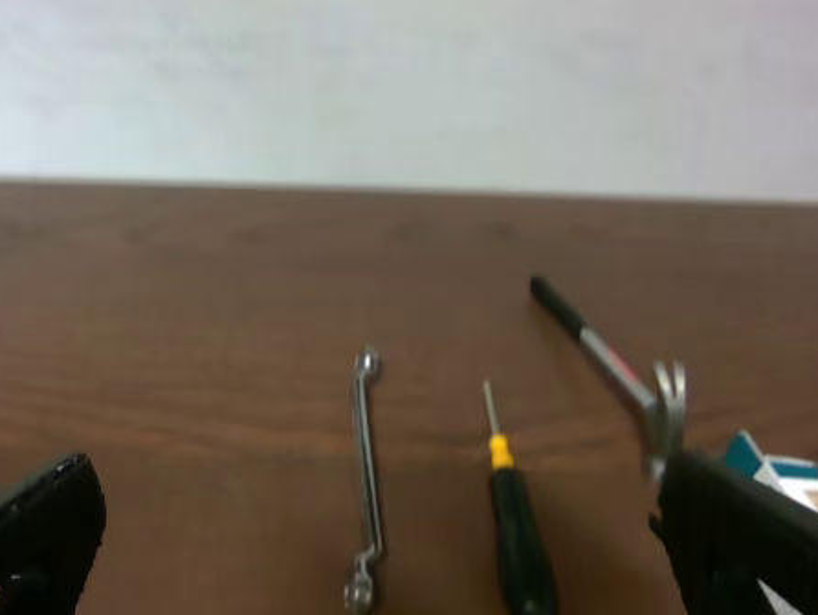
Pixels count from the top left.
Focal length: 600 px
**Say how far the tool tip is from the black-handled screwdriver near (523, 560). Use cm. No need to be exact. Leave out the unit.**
19

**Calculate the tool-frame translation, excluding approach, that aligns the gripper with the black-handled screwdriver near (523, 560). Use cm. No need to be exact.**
7 right, 14 down

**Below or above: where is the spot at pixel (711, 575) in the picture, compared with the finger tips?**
below

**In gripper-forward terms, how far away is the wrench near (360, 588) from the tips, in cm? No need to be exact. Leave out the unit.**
11

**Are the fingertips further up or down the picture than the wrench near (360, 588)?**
up

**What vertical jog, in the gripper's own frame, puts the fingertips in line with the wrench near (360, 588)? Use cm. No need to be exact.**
16 down

